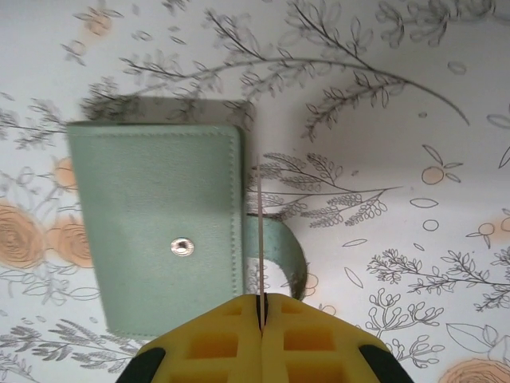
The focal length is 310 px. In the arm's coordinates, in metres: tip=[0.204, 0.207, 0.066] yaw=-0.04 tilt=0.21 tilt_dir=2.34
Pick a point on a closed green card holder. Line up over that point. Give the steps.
Closed green card holder: at (155, 231)
Spot straight below the gripper: (276, 235)
Offset right in the image ≈ -0.052 m
Offset up in the image ≈ 0.006 m
Image right, in the arm's axes = (cos(yaw), sin(yaw)) = (cos(-0.04), sin(-0.04)) = (0.999, -0.040)
Image up, in the arm's axes = (-sin(yaw), cos(yaw)) = (0.040, 0.999)
Move = offset right · image right + offset up · image up = -0.052 · (0.999, -0.040) + 0.006 · (0.040, 0.999) = (-0.052, 0.008) m
Target = tip + move = (0.204, 0.207) + (-0.052, 0.008) = (0.152, 0.215) m
Length of the move = √((-0.052)² + 0.008²) = 0.053 m
Lined up before moving (within 0.02 m)? 0.053 ≥ 0.02, so no
